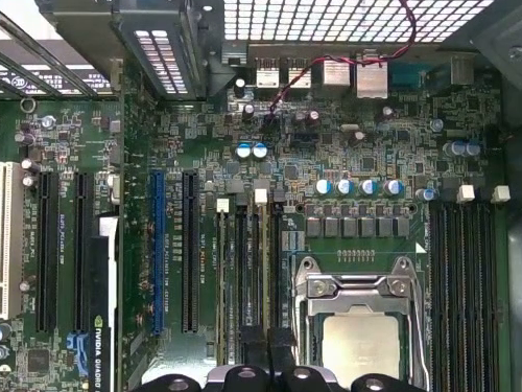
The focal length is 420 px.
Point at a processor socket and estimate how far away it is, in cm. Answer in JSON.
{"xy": [358, 341], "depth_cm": 23.0}
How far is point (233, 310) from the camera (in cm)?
23.5
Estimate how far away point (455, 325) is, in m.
0.237
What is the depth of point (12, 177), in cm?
22.5
